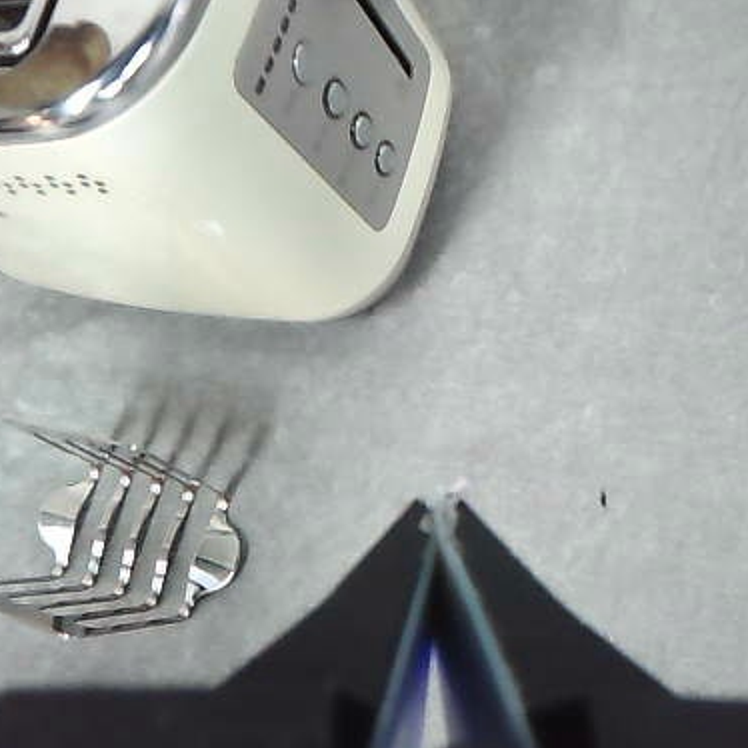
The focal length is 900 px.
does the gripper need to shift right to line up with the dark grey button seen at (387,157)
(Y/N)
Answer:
N
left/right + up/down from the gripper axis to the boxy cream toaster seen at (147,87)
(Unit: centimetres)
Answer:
Left 8.4 centimetres and up 4.8 centimetres
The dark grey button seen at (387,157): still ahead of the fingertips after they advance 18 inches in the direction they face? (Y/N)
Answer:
N
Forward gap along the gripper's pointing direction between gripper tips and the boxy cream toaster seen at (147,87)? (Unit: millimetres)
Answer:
146 millimetres
